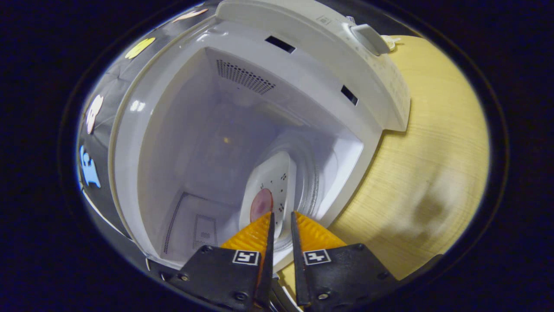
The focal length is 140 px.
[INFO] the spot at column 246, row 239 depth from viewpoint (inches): 3.3
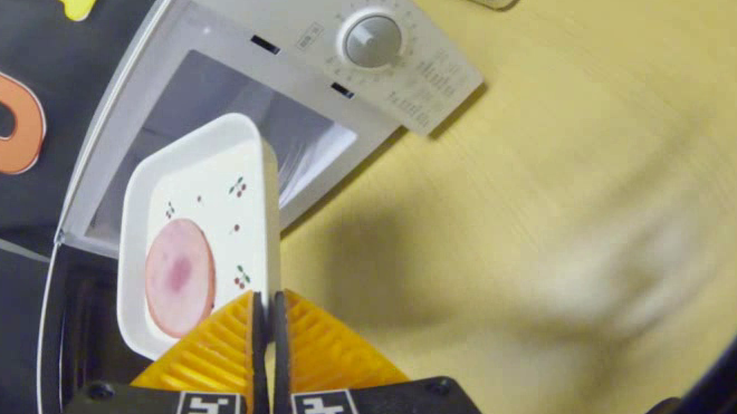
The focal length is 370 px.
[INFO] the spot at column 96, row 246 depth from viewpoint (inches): 11.7
